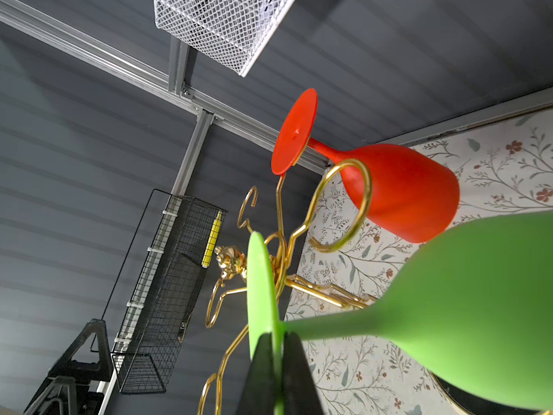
Along the camera's viewing axis, the point at 509,149 is 366 millimetres out.
Along the camera's viewing axis, the point at 255,315 is 113 millimetres out.
Along the camera's viewing axis, the point at 422,384 is 386 millimetres out.
Along the camera's viewing axis, the point at 401,113 is 529 millimetres out.
